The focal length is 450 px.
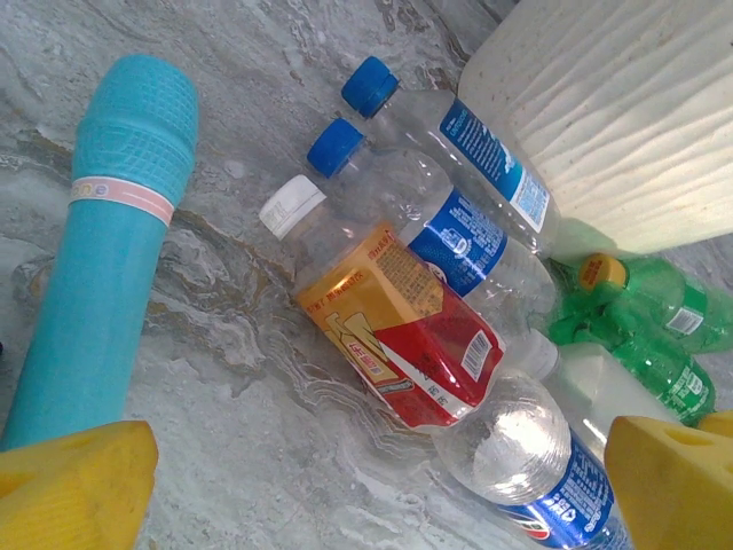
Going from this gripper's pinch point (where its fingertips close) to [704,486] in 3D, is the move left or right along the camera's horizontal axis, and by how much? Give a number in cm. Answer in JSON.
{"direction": "right", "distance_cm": 4.7}

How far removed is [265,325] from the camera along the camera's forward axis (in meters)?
0.219

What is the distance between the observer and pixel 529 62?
11.37 inches

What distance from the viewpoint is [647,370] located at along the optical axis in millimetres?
288

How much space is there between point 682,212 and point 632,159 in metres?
0.051

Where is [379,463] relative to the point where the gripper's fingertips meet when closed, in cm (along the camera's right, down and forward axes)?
(0.3, 6.0, 13.5)

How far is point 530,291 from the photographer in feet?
0.783

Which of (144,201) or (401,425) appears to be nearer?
(144,201)

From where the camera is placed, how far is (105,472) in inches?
3.10

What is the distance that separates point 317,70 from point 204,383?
0.206 m

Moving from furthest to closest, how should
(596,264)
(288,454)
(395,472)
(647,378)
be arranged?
(596,264) > (647,378) > (395,472) > (288,454)

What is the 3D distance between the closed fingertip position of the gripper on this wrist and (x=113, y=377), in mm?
112

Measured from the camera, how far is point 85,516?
0.241 ft

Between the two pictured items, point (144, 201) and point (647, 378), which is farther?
point (647, 378)

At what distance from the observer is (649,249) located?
0.323 m

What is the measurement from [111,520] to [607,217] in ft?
1.009

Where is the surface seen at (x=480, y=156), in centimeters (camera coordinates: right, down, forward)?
(6.3, -6.9, 26.0)

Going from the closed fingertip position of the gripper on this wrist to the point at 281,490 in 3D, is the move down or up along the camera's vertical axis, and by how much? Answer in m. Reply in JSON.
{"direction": "down", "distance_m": 0.061}

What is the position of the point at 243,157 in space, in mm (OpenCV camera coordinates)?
(-69, -64, 242)

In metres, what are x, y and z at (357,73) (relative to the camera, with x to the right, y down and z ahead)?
(-0.008, -0.114, 0.254)

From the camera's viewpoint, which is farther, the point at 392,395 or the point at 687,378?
the point at 687,378

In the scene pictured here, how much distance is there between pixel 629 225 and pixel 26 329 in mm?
333

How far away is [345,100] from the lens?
11.53 inches

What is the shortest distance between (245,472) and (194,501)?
0.023m

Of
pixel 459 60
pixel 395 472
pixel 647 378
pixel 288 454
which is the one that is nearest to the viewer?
pixel 288 454

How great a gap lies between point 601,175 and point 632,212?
0.034 m

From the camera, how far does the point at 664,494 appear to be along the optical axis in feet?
0.244
